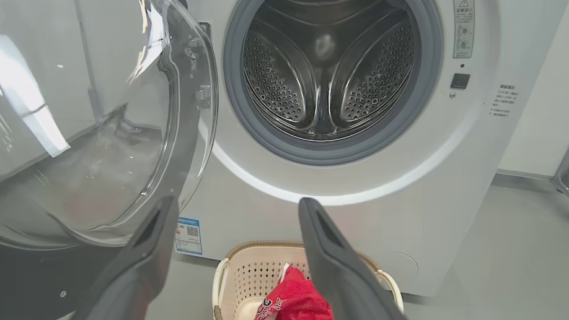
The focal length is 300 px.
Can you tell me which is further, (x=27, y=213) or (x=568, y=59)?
(x=568, y=59)

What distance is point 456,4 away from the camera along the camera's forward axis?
436 mm

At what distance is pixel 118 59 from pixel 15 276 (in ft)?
0.714

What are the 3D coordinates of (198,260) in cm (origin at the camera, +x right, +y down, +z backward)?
(-20.7, 24.7, -69.8)

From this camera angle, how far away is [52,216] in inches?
9.41

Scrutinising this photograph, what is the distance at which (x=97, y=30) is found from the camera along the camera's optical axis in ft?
0.822

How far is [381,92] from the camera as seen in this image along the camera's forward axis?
0.835m

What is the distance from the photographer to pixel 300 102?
2.853ft

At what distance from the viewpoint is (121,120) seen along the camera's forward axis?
0.988ft

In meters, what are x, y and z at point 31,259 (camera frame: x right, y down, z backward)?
(-0.226, 0.089, -0.234)

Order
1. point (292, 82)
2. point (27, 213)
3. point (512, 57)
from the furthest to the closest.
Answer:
point (292, 82) → point (512, 57) → point (27, 213)

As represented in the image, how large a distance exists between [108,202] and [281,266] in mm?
383

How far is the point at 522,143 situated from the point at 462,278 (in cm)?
60.6

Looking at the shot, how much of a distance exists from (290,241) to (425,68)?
15.12 inches

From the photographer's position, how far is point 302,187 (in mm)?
579

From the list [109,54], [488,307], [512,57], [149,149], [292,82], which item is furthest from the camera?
[292,82]

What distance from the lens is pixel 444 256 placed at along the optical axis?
59.4cm

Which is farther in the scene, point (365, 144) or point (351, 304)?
point (365, 144)

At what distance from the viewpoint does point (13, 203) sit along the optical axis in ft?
0.678

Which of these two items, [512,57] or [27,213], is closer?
[27,213]

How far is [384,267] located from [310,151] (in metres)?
0.285

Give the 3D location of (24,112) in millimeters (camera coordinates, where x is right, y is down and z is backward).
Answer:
(-197, -37, -204)

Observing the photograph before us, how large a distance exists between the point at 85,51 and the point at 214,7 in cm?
27.0
